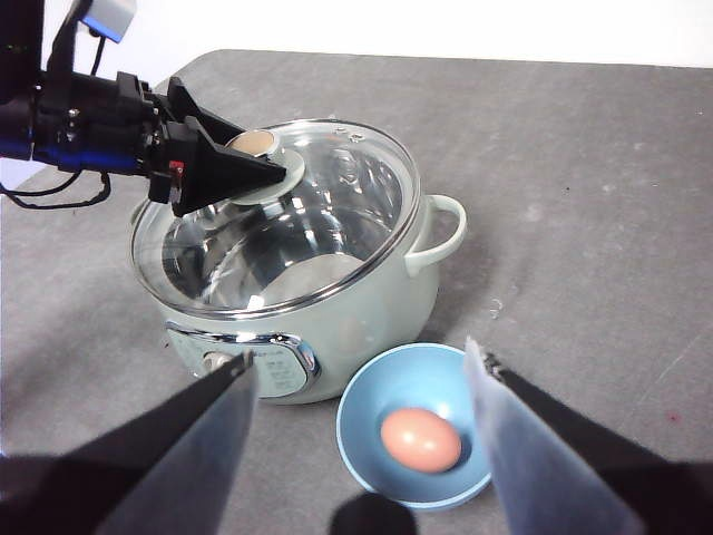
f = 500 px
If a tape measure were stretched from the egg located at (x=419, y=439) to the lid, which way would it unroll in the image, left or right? Left
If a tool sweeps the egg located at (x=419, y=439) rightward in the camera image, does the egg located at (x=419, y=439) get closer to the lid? No
